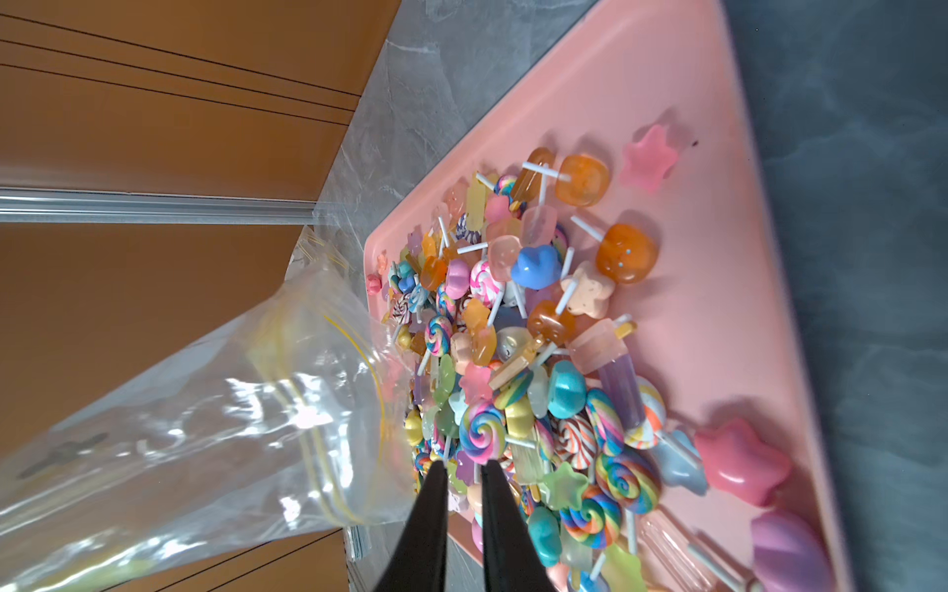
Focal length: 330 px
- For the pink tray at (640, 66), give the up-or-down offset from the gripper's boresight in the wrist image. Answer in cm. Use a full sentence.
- In the eye-in-hand camera, the up/down gap between the gripper's aim and the pink tray at (640, 66) is 10.2 cm up.
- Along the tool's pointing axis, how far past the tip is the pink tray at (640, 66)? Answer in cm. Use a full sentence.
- The pink tray at (640, 66) lies ahead of the gripper tips, along the gripper axis, by 9.1 cm.
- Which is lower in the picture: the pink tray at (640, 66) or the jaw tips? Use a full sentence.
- In the picture, the jaw tips appear lower than the pink tray at (640, 66).
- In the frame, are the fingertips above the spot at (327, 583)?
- Yes.
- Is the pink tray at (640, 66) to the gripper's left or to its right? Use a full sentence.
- To center on the pink tray at (640, 66), the arm must translate right.
